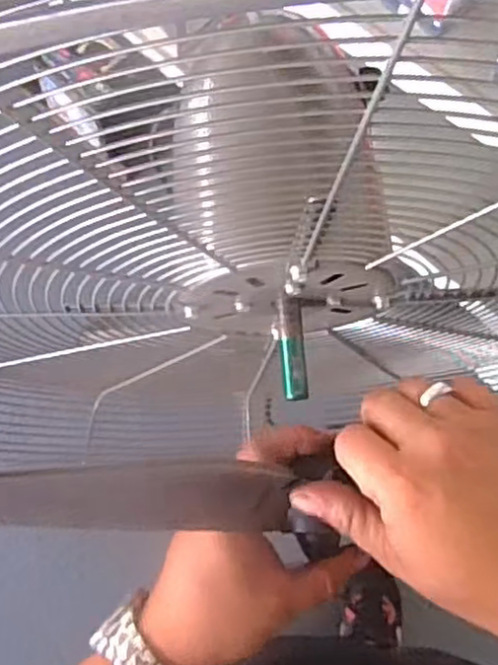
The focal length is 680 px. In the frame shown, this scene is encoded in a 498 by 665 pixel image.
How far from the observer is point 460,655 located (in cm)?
46.0

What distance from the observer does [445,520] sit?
1.039ft

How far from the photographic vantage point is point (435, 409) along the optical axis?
35.1cm

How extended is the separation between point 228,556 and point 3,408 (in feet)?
1.125

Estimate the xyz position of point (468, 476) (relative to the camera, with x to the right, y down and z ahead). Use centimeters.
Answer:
(9.9, 6.2, 32.2)

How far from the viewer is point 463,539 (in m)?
0.316

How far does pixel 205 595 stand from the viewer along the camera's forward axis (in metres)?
0.383

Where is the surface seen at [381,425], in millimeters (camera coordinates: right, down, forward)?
(66, 44, 352)

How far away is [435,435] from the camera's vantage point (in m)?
0.336

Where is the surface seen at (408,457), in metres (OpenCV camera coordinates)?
(0.074, 0.055, 0.330)

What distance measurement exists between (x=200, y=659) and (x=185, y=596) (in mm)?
30

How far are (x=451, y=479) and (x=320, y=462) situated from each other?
86 millimetres

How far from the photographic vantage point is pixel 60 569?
137.9 centimetres

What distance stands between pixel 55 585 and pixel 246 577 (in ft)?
3.661

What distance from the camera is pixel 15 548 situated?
4.560 ft

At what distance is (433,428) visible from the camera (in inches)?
13.36
